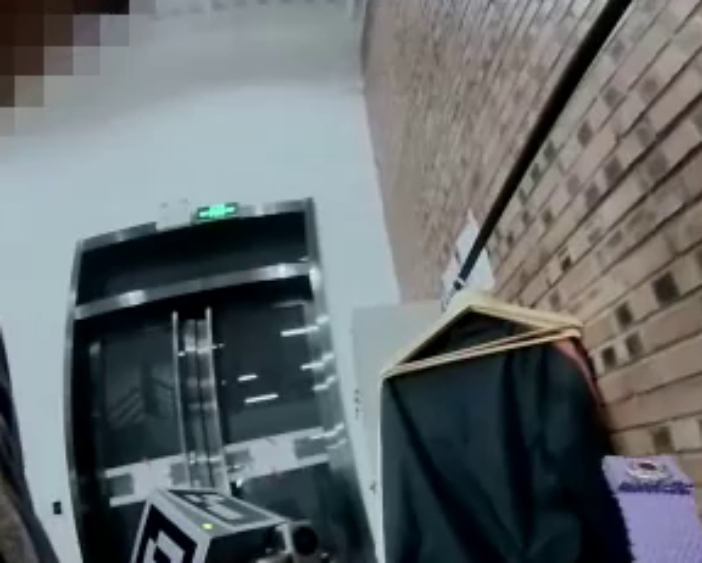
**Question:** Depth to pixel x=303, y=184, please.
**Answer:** Around 131.5 inches.

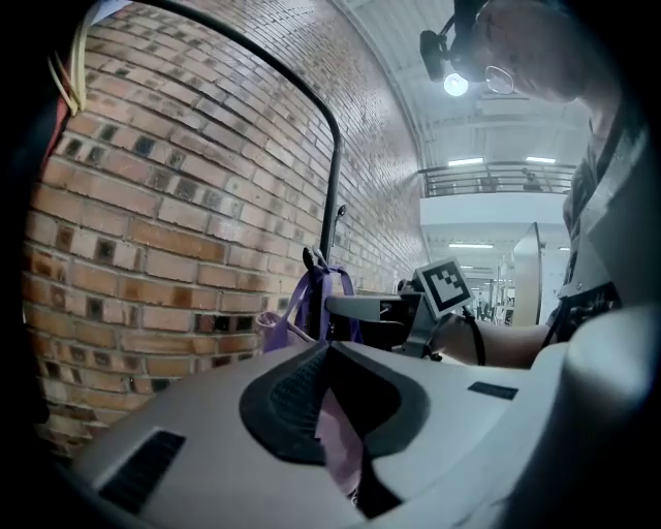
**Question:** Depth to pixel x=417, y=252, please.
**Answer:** Around 110.5 inches.

